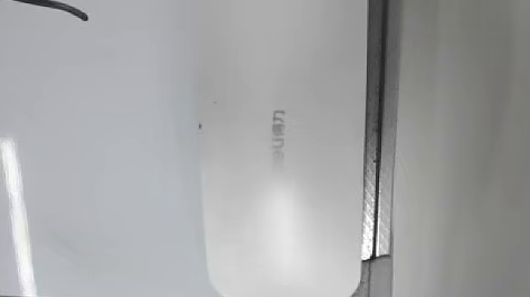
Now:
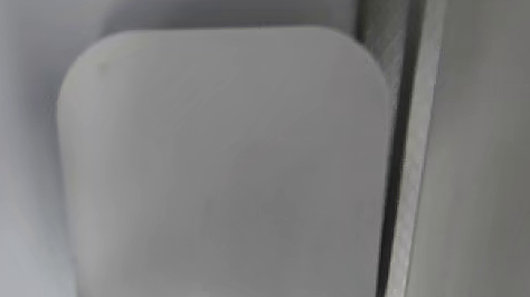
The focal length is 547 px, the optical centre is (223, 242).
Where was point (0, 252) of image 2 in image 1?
[145, 116]
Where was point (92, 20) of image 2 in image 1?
out of view
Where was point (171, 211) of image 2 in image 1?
[251, 45]
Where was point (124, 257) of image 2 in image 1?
[224, 74]
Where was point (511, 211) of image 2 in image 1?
[468, 87]
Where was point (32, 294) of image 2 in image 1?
[161, 145]
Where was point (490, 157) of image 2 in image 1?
[450, 50]
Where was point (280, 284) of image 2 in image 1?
[310, 86]
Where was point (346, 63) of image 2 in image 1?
out of view
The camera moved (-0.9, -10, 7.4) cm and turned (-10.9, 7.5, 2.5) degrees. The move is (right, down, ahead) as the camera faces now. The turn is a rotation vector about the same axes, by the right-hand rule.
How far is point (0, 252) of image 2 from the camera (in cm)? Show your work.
Same point in image 1: (145, 116)
Lens distortion: small
Without the rotation = (145, 116) rotated by (10.9, -7.5, -2.5) degrees = (54, 0)
Parallax in y = 0 - 252 = -252 px
Pixels from centre = 0 - 242 = -242 px
Depth = (focal length × move down - pixels from centre × move ahead) / parallax = (547 × (-10) - (-242) × 7.4) / (-252) = (-5470 - (-1790.8)) / (-252) = -3679.2 / (-252) = 14.6 cm
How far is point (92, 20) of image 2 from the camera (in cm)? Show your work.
Same point in image 1: out of view, so can't triangulate
Depth ≈ 12.0 cm
